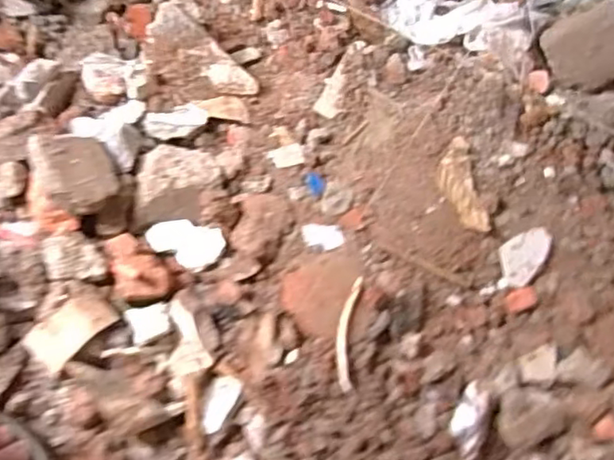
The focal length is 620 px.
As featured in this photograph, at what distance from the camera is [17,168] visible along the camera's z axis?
0.596 meters

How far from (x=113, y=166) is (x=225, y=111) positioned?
0.141m

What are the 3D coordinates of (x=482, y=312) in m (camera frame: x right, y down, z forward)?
(0.175, 0.082, 0.645)

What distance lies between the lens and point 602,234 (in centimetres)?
66.7

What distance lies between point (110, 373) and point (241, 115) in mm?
304

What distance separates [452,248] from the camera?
25.85 inches

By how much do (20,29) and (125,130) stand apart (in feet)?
0.721

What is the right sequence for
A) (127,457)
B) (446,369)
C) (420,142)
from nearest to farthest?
(127,457) < (446,369) < (420,142)

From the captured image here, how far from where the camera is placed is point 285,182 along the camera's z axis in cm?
64.8

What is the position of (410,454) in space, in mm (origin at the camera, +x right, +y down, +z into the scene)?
(93, 205, 580)

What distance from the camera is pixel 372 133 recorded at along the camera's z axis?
0.686m

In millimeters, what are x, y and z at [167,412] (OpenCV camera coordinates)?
(-125, 163, 549)

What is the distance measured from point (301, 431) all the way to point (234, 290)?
0.145m

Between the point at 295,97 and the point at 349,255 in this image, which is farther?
the point at 295,97

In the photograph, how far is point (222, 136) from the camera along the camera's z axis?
2.216 feet

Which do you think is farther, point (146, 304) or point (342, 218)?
point (342, 218)

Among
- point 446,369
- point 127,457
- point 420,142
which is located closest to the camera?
point 127,457

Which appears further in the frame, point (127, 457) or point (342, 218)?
point (342, 218)

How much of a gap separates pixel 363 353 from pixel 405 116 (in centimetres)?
26.5

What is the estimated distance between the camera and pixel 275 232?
2.041 feet

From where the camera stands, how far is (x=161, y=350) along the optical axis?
0.568m

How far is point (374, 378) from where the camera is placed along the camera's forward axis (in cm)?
59.6

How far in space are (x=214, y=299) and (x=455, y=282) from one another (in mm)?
245
